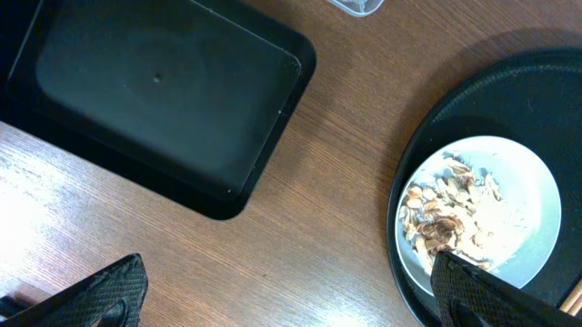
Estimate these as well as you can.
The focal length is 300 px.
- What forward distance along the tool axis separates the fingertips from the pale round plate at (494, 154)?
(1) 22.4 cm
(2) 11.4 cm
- 1
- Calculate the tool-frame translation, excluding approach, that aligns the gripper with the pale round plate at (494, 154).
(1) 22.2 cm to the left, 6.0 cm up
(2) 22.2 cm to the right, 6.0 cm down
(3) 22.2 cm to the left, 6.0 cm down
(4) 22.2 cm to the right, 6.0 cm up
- 2
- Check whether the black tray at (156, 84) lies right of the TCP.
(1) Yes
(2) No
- 2
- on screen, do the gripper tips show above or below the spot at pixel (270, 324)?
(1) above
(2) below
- 1
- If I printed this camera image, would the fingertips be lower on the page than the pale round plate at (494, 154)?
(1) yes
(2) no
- 1
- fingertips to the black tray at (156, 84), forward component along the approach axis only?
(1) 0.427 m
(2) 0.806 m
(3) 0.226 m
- 3
